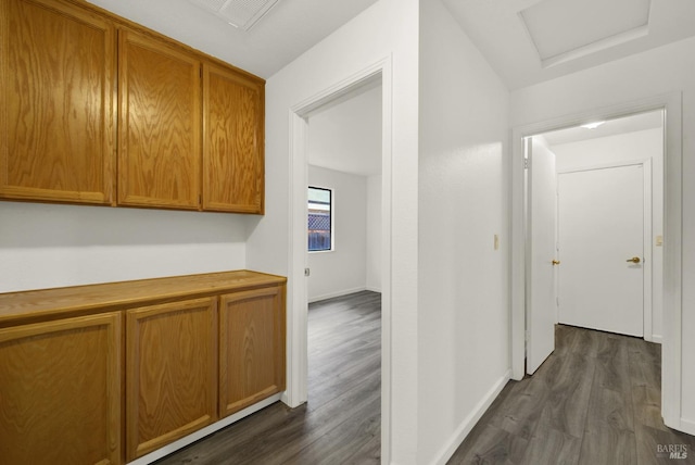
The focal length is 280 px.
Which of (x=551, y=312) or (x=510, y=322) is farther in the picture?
(x=551, y=312)

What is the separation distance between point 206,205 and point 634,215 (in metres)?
4.61

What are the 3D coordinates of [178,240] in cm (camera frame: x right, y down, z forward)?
(-126, 6, 212)

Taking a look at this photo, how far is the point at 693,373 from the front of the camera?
1755 mm

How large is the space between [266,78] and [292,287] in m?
1.63

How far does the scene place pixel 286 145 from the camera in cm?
205

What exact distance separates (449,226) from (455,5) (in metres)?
1.18

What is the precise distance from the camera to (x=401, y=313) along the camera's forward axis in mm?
1341

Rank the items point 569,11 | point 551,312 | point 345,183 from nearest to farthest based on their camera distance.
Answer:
1. point 569,11
2. point 551,312
3. point 345,183

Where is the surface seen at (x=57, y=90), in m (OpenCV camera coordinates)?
(-1.44, -0.70, 1.41)

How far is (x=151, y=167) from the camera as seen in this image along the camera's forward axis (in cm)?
172

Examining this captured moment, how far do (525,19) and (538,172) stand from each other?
4.56ft

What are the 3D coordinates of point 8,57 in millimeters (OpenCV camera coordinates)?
(-1538, -795, 1291)

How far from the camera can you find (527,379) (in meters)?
2.41

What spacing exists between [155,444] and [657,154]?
5268 mm

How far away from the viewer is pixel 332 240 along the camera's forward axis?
5.61m

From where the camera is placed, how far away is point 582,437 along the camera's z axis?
5.65ft

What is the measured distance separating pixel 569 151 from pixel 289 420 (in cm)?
456

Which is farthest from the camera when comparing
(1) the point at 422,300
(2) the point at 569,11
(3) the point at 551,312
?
(3) the point at 551,312

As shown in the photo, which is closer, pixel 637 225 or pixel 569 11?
pixel 569 11

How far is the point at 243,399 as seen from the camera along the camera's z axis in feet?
6.08

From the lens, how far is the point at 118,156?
1589mm
